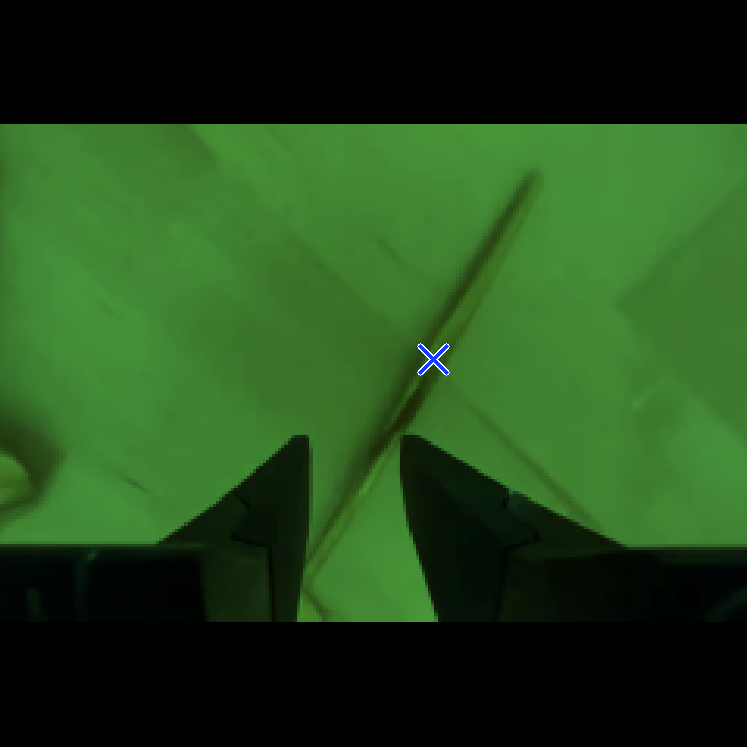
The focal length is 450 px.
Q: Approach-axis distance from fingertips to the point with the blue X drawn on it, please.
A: about 2.3 cm
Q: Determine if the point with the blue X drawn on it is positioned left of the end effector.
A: nope
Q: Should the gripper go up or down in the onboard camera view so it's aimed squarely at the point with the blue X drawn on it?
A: up
